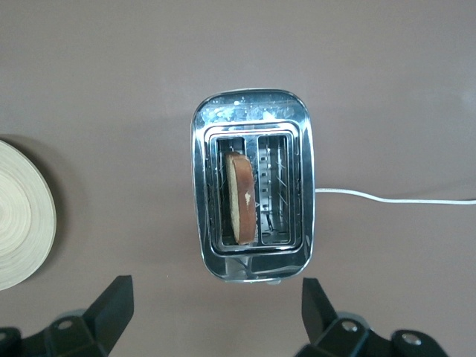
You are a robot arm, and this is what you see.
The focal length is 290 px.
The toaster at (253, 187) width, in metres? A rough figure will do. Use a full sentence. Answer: From the image, the width of the toaster at (253, 187) is estimated at 0.15 m.
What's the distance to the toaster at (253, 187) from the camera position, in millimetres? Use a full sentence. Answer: The estimated depth of the toaster at (253, 187) from the camera is 313 mm.
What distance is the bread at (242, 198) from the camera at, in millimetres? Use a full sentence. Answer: From where the picture was taken, the bread at (242, 198) is about 310 mm away.
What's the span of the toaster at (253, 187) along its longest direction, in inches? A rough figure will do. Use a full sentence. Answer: The estimated length of the toaster at (253, 187) is 10 in.
